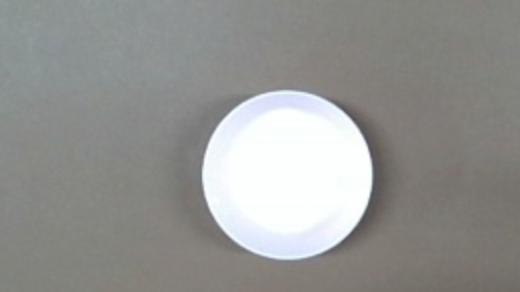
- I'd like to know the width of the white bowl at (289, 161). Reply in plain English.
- 12.2 cm wide.
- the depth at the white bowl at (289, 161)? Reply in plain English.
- 58.1 cm, roughly.
